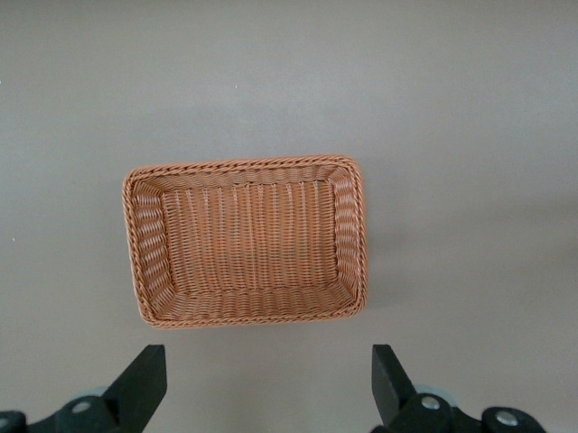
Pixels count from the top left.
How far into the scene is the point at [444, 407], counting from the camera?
10.2 cm
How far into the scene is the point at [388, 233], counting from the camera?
56.7 cm
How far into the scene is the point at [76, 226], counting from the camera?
55.6 cm
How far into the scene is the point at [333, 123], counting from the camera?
54.0 cm
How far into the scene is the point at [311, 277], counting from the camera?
57.4 cm
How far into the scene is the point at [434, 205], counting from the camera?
56.1 cm
